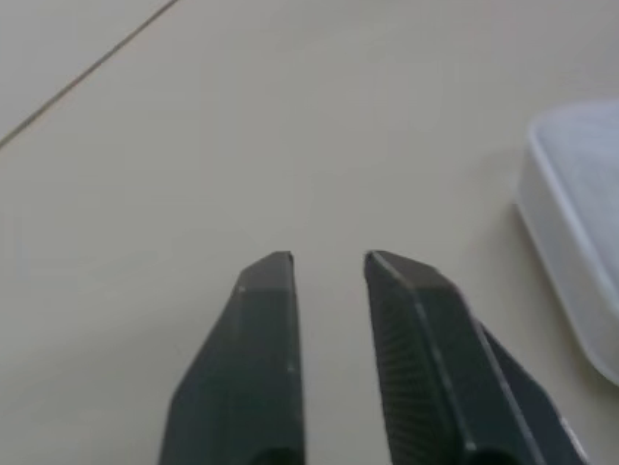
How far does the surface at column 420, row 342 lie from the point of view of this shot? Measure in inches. I'd say 2.7 inches.
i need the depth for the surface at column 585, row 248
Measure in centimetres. Estimated at 13.9 centimetres.
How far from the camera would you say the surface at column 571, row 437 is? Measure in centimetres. That's 6.3 centimetres.
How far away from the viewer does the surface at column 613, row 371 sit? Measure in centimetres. Its depth is about 13.4 centimetres.
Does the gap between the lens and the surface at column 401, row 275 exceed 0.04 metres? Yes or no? Yes.
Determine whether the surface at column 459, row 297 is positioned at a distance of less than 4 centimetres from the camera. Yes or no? No.
